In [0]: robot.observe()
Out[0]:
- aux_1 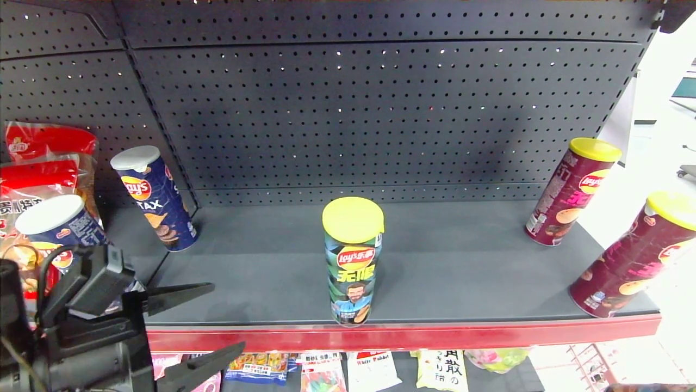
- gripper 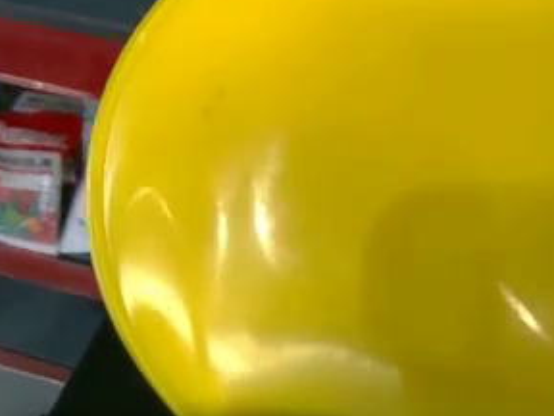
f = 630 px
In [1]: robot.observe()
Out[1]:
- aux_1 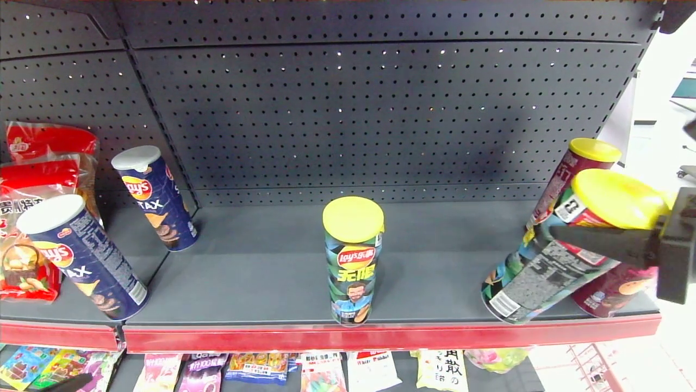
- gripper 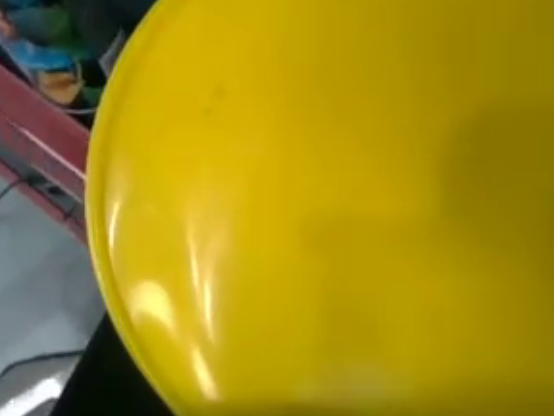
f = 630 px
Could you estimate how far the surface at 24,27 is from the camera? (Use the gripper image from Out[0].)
36.1 centimeters.
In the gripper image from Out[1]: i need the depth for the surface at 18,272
131.9 centimeters.
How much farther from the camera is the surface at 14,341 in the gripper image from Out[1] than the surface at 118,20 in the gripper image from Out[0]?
93.4 centimeters.
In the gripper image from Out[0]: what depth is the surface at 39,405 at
116.3 centimeters.
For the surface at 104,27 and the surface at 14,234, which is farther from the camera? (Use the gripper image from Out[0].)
The surface at 14,234.
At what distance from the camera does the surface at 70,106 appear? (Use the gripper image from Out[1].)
35.6 centimeters.
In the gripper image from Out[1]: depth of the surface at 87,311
128.4 centimeters.
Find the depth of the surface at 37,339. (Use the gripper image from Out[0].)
112.1 centimeters.
